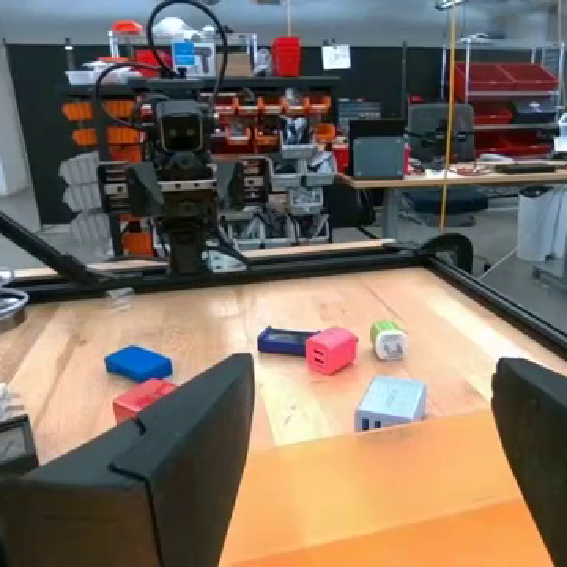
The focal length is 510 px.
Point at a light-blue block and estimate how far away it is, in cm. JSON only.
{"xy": [391, 407], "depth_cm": 38.4}
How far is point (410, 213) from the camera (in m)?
3.250
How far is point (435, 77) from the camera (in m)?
5.095
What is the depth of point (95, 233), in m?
2.733
